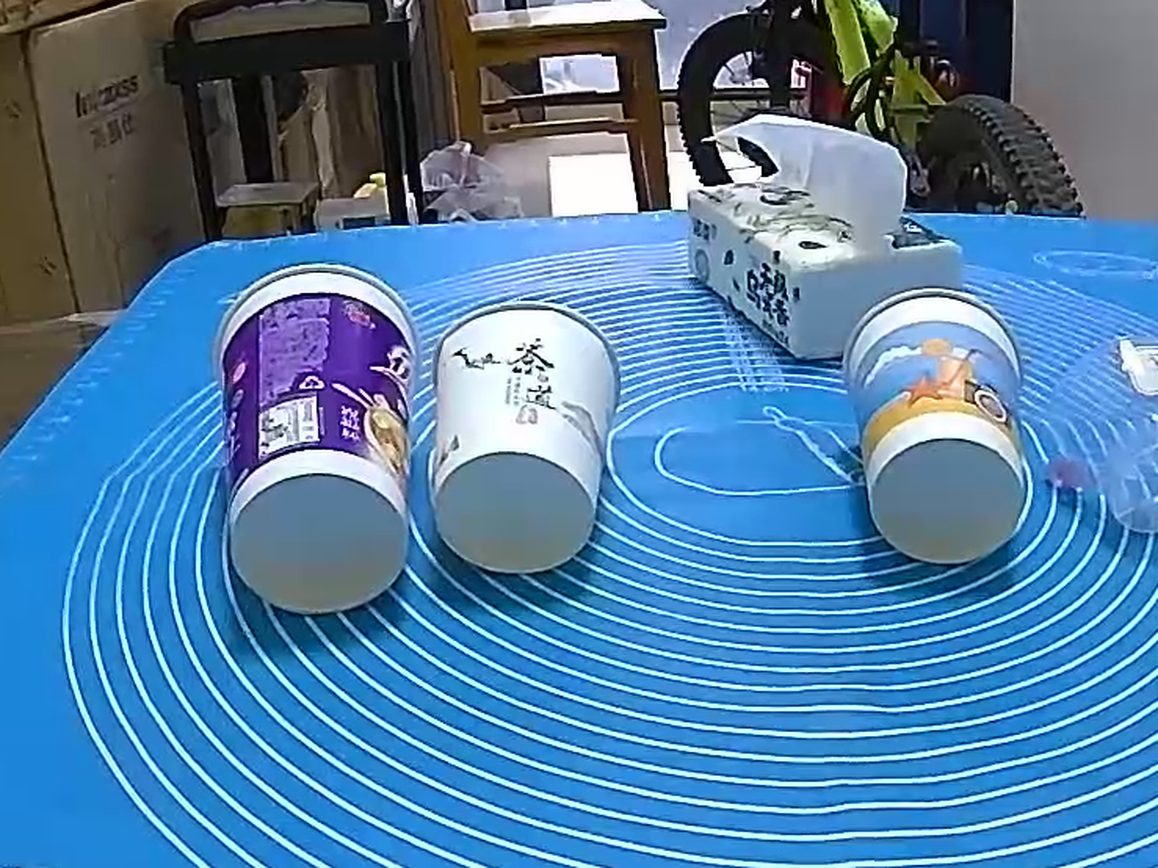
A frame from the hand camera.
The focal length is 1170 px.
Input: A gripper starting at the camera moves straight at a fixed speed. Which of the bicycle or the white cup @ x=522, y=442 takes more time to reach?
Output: The bicycle.
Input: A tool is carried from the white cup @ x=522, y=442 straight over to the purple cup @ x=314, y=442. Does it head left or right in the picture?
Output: Left.
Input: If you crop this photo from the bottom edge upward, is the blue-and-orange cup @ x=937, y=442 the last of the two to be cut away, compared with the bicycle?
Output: No.
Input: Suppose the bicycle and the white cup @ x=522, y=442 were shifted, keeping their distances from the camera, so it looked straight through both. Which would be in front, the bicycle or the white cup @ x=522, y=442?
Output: The white cup.
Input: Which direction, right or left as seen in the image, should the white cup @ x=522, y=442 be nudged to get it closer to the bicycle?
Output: Right.
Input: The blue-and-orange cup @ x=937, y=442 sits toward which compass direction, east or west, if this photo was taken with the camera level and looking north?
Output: East.
